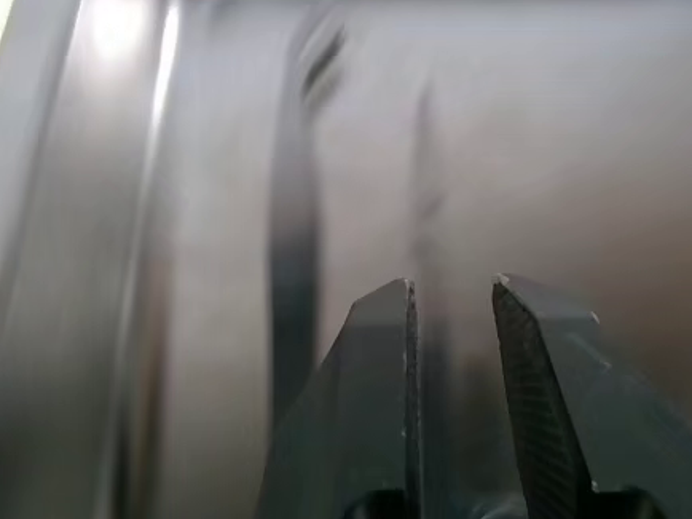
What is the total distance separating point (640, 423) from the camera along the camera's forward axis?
0.062 meters

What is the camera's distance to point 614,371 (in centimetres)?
6.8

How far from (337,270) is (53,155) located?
0.052 metres

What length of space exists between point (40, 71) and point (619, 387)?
106 millimetres

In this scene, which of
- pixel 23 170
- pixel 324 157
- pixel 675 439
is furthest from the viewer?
pixel 324 157

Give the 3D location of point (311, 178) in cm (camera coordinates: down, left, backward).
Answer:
(-1.6, 0.6, -12.1)

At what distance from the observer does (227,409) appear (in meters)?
0.101

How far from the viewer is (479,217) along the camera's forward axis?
0.388 ft

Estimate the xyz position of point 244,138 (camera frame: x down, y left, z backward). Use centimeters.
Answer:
(-2.5, 2.0, -12.8)

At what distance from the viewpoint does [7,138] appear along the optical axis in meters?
0.104

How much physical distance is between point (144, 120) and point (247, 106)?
21mm

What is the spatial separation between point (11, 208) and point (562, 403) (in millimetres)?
85

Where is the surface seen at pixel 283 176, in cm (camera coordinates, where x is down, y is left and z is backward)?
(-1.6, 1.2, -12.3)

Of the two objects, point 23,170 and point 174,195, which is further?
point 174,195

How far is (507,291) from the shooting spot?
0.288 ft

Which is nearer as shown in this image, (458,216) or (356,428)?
(356,428)

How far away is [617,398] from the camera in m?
0.064

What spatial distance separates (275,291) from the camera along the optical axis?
0.115m

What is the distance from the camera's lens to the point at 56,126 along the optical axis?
11.1 centimetres

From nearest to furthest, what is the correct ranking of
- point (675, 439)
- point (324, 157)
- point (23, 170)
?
point (675, 439)
point (23, 170)
point (324, 157)
